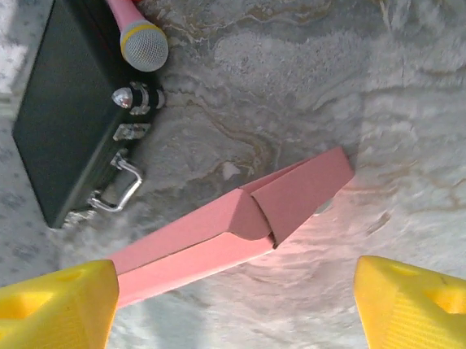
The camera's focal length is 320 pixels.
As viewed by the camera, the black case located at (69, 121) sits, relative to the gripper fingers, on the left.
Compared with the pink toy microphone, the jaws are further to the right in the image.
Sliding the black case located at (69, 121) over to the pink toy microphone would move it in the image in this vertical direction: up.
